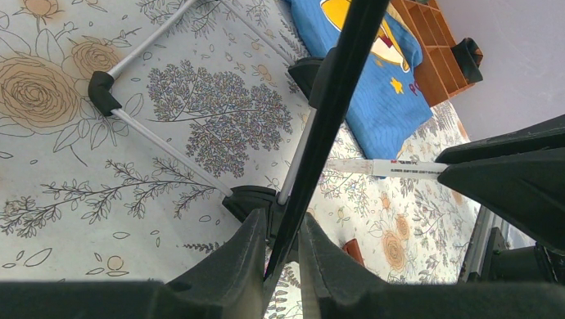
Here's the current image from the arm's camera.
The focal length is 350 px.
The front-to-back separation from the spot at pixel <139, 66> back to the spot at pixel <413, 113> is 25cm.
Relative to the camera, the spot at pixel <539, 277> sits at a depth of 48cm.
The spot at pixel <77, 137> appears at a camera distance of 18cm.
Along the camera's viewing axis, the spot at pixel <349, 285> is 7cm out.
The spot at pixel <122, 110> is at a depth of 20cm.
